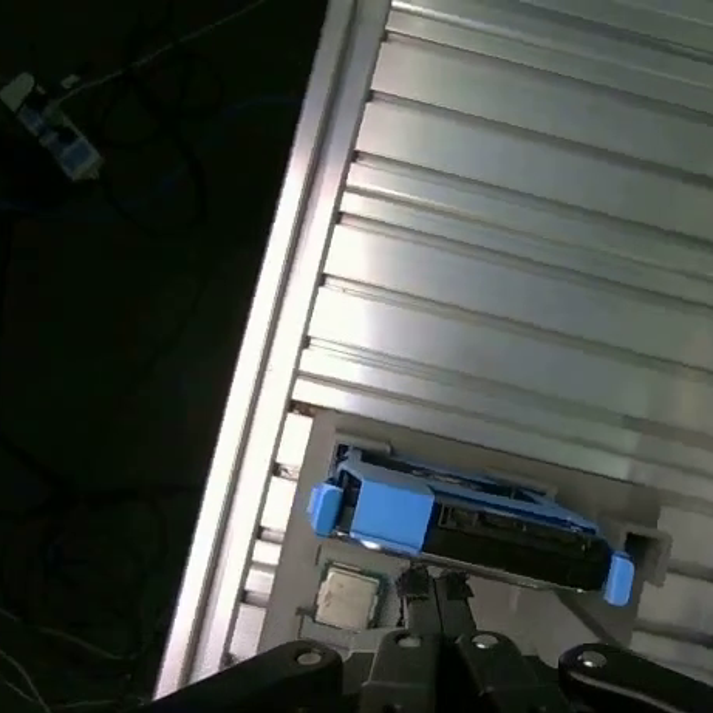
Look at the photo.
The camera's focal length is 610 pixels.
To be horizontally centred in the wrist-camera photo, does the grey fixture plate at pixel (608,501) need to move right or left? -> left
I'm trying to figure out the layout here. Is the small square chip at pixel (342,594) on the left or the right of the disk at pixel (509,542) in the photo? -> left
Which way, closer to the camera or farther from it, must the disk at pixel (509,542) be carried to arrive at the small square chip at pixel (342,594)? -> farther
Does the disk at pixel (509,542) have to move farther from or closer to the camera to get to the short grey bracket at pixel (644,545)? -> farther
Is the small square chip at pixel (342,594) more than 1 centimeter wide from edge to edge? Answer yes or no. -> yes
Which horizontal direction in the frame leads the short grey bracket at pixel (644,545) to the disk at pixel (509,542)? -> left
To get to the disk at pixel (509,542), which way along the depth axis does the grey fixture plate at pixel (608,501) move, closer to the camera or farther from it? -> closer
